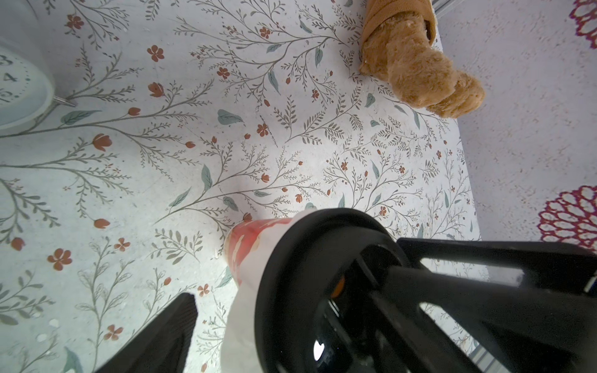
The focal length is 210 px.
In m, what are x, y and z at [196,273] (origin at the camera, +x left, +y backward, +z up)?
(0.096, -0.228, -0.091)

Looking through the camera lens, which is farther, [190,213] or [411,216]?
[411,216]

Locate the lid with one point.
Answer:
[290, 258]

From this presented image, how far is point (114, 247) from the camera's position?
203mm

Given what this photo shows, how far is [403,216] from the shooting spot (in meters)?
0.361

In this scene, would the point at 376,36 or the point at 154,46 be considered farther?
the point at 376,36

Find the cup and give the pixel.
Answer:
(245, 246)

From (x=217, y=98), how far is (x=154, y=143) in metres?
0.086

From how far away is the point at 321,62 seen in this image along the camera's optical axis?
0.320m

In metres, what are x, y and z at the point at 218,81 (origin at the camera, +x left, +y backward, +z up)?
(0.080, -0.254, 0.118)

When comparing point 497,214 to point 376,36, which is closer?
point 376,36

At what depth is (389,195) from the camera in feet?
1.154

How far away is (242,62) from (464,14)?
565 millimetres

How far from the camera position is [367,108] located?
0.350 meters

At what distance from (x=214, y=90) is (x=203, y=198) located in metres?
0.122

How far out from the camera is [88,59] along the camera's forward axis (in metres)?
0.206

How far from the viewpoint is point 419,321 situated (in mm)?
82

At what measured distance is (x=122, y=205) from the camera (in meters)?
0.208

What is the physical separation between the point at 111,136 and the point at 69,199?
0.065 m
